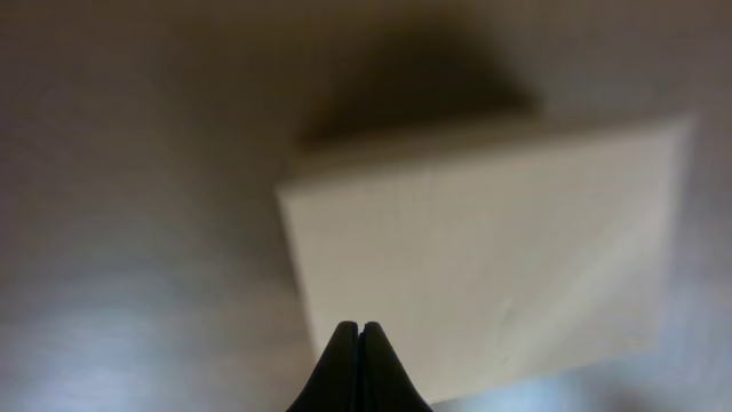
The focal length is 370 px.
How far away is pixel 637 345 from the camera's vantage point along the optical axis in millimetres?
231

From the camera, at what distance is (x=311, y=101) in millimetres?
260

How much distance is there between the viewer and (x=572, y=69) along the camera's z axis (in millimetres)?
282

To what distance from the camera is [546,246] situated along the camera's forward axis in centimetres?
20.5

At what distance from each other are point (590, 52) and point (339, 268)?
254mm

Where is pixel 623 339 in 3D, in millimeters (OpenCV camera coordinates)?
(159, 82, 229)

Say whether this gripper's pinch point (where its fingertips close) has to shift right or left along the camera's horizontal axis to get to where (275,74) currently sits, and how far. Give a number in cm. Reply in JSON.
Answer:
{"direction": "left", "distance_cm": 6.2}

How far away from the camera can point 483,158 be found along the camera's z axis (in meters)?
0.185

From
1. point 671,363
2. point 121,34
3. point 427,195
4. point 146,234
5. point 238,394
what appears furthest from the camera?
point 671,363

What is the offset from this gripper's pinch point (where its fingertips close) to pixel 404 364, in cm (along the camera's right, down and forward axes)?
(2.2, 5.7, 11.8)

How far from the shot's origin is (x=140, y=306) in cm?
27.9

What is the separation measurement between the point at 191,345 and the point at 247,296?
61 mm

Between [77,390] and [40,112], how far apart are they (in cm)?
21.3

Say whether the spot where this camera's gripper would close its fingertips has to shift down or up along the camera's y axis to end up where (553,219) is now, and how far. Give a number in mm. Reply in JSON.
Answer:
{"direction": "up", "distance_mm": 27}

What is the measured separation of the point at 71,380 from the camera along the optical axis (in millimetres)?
286

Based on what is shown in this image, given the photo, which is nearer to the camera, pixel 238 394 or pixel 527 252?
pixel 527 252

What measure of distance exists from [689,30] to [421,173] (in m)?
0.277

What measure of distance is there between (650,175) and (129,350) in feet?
1.227

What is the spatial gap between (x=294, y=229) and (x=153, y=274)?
0.160 m

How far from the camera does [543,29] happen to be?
0.889 feet

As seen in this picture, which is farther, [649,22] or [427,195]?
[649,22]

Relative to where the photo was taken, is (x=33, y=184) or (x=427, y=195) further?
(x=33, y=184)

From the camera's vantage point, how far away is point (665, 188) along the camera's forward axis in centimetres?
20.4

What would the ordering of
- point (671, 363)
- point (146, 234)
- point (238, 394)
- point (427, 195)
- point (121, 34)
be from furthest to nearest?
point (671, 363)
point (238, 394)
point (146, 234)
point (121, 34)
point (427, 195)

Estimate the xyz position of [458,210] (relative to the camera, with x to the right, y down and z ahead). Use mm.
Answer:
(46, 2, 191)

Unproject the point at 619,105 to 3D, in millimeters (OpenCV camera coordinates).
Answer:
(202, -81, 296)

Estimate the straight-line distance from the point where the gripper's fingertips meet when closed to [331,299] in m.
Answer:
0.102
